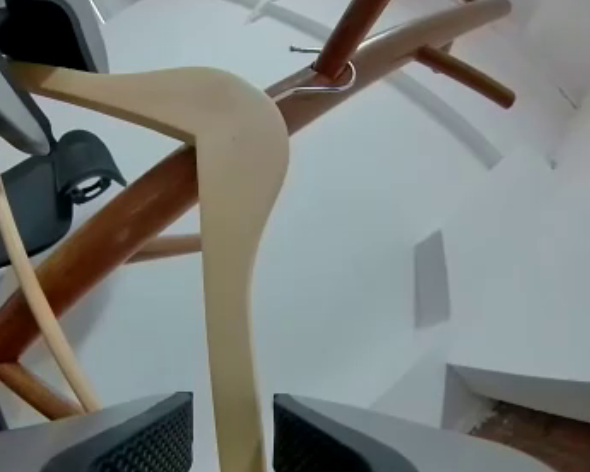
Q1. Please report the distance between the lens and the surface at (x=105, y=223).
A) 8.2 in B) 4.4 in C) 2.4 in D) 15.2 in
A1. B

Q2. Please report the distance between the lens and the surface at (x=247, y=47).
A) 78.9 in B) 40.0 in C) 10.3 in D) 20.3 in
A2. B

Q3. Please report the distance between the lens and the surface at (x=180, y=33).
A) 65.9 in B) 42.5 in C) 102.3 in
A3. B

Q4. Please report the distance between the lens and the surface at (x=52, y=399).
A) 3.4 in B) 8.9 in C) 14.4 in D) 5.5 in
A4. A

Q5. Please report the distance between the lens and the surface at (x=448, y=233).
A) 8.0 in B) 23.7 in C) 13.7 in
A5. B

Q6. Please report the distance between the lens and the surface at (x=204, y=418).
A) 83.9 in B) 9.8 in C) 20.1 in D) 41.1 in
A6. C

